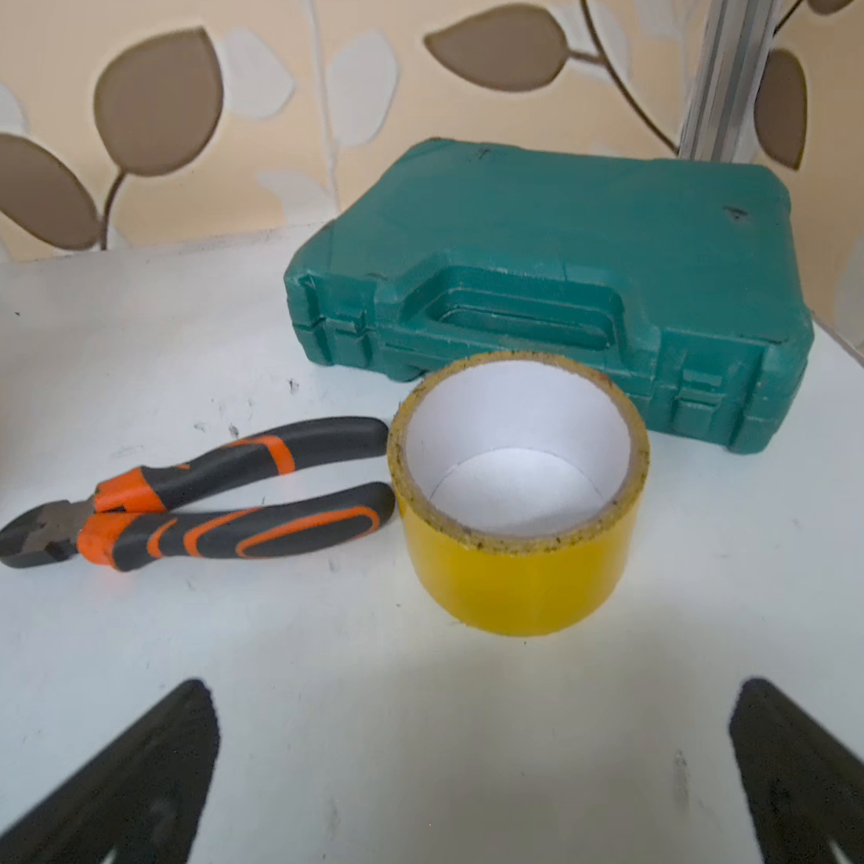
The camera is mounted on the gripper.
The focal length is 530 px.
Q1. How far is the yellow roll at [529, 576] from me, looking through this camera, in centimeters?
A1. Maybe 16 cm.

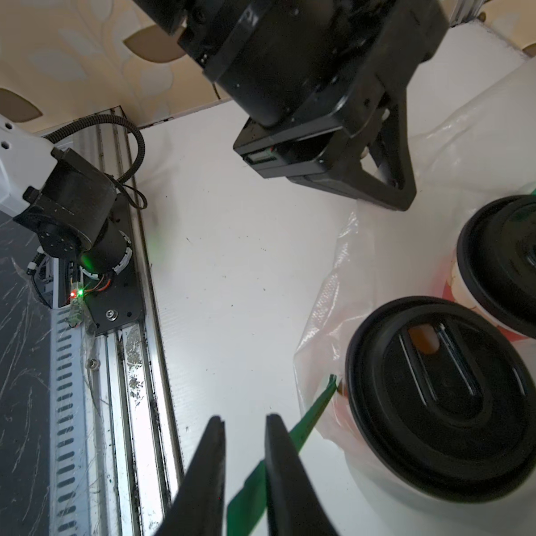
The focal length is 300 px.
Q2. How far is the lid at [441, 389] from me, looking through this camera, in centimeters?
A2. Maybe 15 cm.

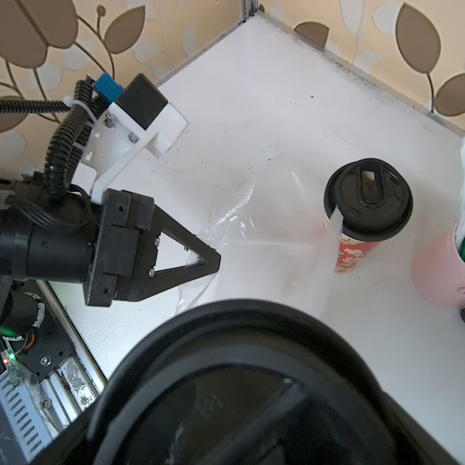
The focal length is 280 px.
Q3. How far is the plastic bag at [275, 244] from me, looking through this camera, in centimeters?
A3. Maybe 47 cm.

